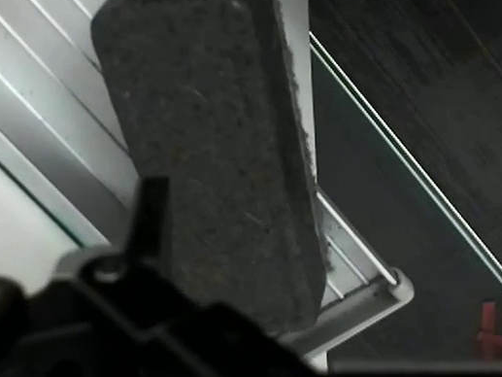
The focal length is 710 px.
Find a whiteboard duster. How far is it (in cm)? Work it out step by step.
Location: (213, 136)
Endpoints: (136, 169), (304, 135)
Apparent size = sqrt((304 - 136)^2 + (169 - 135)^2) = 171 px
Real size ≈ 5.5 cm
Depth = focal length * real size / apparent size = 710 * 5.5 / 171 = 22.8 cm
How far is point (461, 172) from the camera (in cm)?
144.2
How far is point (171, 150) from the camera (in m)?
0.224
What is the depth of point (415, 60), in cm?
135.9
